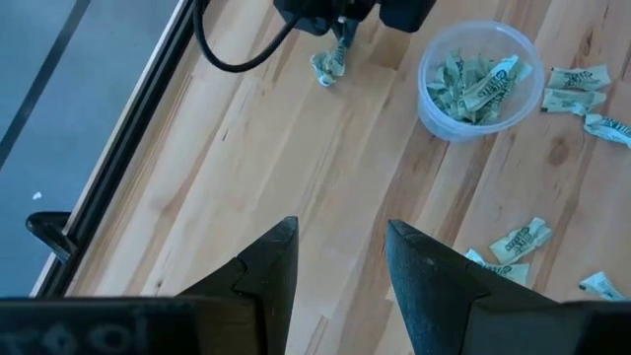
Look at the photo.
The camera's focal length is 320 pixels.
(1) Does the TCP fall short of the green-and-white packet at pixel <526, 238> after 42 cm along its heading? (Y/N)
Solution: N
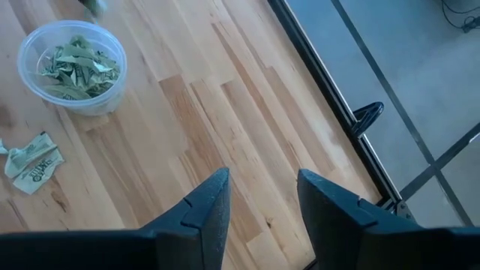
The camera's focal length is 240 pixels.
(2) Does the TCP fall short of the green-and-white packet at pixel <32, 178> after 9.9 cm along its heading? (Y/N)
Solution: Y
